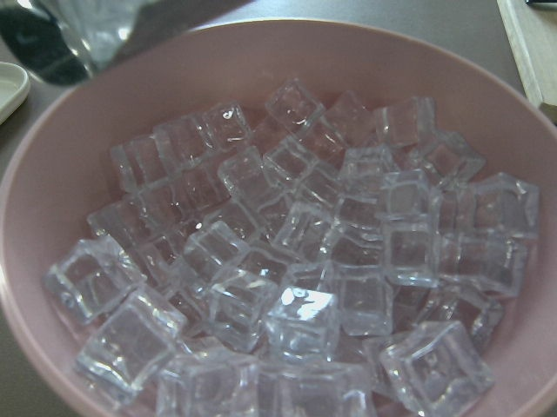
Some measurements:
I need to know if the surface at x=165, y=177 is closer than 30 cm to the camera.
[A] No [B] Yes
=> B
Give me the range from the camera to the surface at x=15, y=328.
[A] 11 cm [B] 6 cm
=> A
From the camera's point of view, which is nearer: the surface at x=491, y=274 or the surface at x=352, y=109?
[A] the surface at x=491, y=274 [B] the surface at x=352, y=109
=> A
